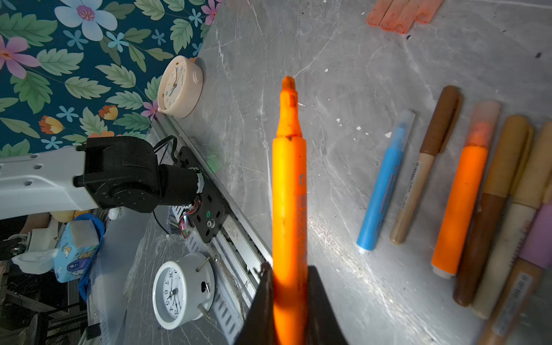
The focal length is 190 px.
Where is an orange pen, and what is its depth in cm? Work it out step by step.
Position in the image: (284, 271)
Endpoints: (272, 210), (306, 210)
Size in the image = 306 - 272 = 34 px
True size ≈ 1.2 cm
Depth = focal length * true size / size in the image = 190 * 1.2 / 34 = 6.7 cm
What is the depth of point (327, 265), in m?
0.209
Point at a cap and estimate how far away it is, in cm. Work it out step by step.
Position in the image: (486, 109)
Endpoints: (477, 146), (488, 100)
Size in the image = sqrt((488 - 477)^2 + (146 - 100)^2) = 47 px
True size ≈ 3.6 cm
Depth = focal length * true size / size in the image = 190 * 3.6 / 47 = 14.6 cm
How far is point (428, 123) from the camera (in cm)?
17.9
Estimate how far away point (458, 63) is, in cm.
17.5
